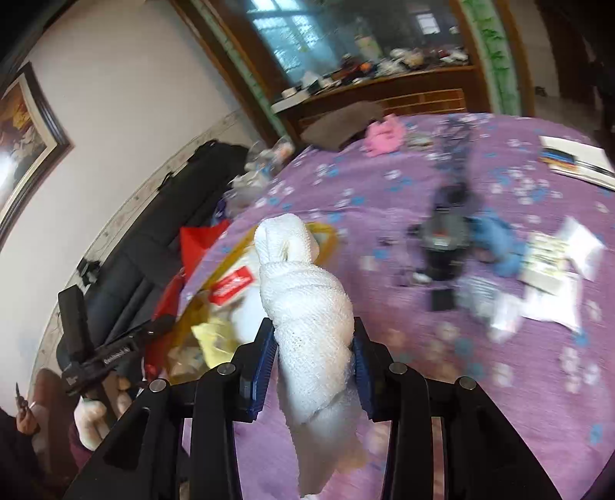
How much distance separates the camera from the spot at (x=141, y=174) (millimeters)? Somewhere near 1227 millimetres.
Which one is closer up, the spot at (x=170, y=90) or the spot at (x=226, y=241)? The spot at (x=226, y=241), I think.
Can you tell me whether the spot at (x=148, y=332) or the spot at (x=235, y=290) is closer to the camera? That would be the spot at (x=148, y=332).
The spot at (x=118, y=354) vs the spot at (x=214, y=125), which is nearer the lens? The spot at (x=118, y=354) is the nearer one.
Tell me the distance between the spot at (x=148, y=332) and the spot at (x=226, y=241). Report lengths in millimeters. roughly 316 millimetres
